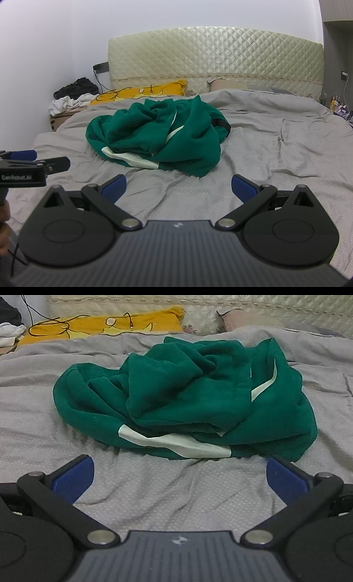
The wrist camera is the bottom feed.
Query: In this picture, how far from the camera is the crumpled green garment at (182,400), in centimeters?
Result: Around 45.4 cm
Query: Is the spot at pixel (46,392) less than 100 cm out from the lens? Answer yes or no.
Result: Yes
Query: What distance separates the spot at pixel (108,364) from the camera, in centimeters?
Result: Around 75.7 cm
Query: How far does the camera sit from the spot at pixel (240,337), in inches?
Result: Around 33.2 in
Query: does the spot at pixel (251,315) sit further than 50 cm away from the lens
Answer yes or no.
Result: Yes
